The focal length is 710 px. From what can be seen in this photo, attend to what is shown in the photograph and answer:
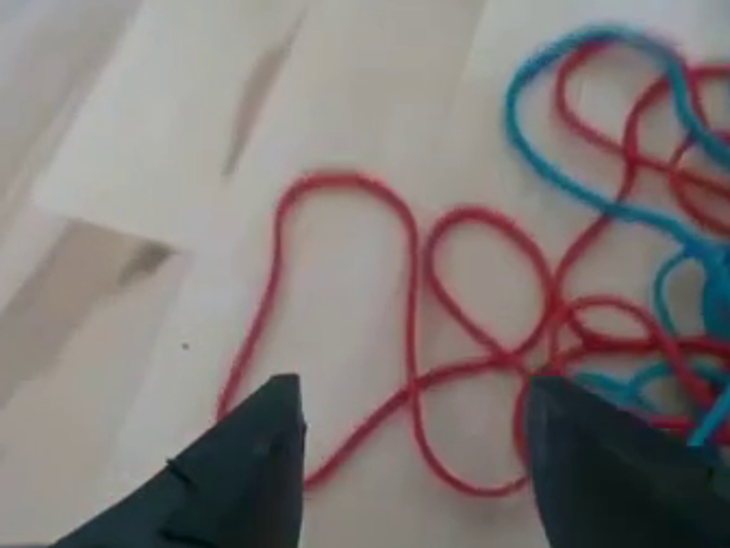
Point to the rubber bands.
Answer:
(705,320)

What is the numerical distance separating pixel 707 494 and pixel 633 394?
0.229 ft

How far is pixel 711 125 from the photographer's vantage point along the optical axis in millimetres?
167

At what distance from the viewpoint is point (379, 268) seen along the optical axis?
0.506ft

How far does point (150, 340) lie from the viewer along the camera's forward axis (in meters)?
0.148

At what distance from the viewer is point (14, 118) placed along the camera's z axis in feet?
0.574

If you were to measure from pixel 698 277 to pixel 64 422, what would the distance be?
134 millimetres

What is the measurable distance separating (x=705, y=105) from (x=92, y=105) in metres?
0.149

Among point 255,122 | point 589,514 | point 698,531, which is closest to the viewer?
point 698,531

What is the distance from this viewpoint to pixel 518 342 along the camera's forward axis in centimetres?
14.5

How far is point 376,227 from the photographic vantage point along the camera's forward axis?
0.159 m

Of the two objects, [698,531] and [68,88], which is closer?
[698,531]

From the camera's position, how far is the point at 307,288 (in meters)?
0.153

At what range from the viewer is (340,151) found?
6.62 inches

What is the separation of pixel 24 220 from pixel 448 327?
0.100m

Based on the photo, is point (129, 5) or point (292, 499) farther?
point (129, 5)

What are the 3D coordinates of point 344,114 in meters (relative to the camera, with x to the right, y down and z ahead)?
(-0.005, -0.039, 0.173)

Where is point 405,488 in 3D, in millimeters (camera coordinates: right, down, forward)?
(8, 41, 134)
